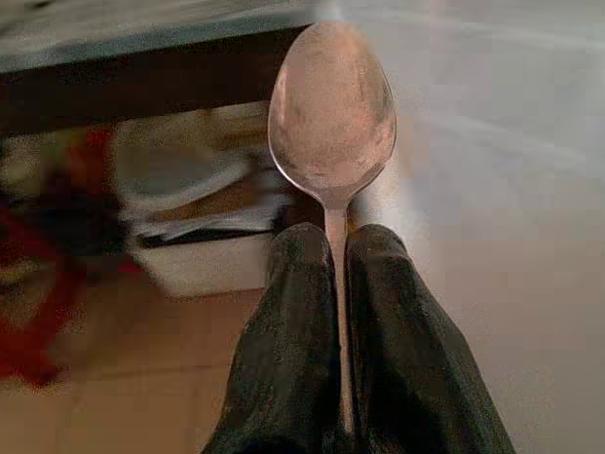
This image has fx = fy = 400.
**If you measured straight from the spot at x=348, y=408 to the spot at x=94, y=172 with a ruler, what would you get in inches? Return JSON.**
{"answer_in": 39.7}

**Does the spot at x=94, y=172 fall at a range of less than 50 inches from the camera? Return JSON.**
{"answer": true}

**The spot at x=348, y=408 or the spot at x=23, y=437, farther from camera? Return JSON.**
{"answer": "spot at x=23, y=437"}

